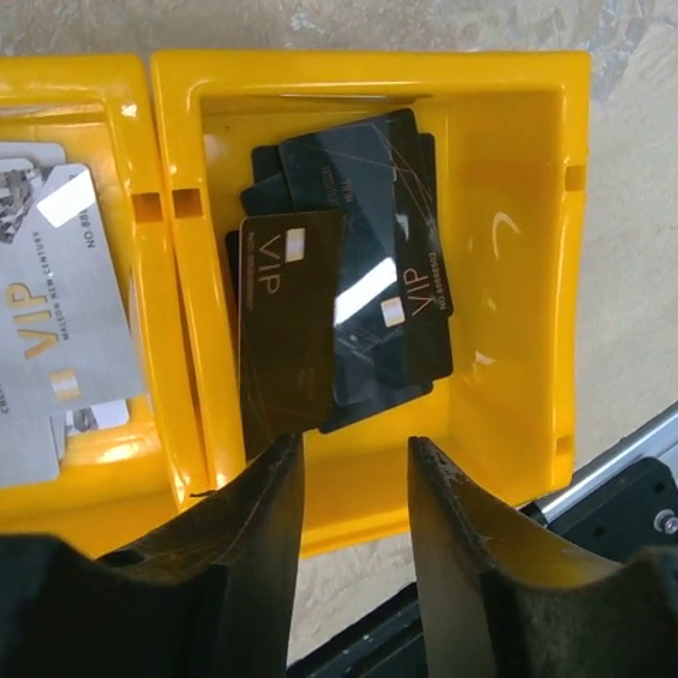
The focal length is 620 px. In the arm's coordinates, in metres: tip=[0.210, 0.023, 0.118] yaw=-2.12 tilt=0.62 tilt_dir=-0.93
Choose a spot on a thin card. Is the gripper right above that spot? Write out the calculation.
Thin card: pixel (14, 225)
Going straight down, the gripper lands at: (300, 365)
Error right in the picture ≈ -0.094 m
Error up in the picture ≈ 0.052 m
Picture right, in the arm's axes = (cos(yaw), sin(yaw)) = (cos(-2.12), sin(-2.12)) = (-0.522, -0.853)
Picture up, in the arm's axes = (-sin(yaw), cos(yaw)) = (0.853, -0.522)
Move = error right · picture right + error up · picture up = -0.094 · (-0.522, -0.853) + 0.052 · (0.853, -0.522) = (0.093, 0.053) m
Goal = tip + move = (0.210, 0.023) + (0.093, 0.053) = (0.303, 0.076) m
Length of the move = √(0.093² + 0.053²) = 0.107 m
Lined up (within 0.02 m)? 0.107 ≥ 0.02, so no
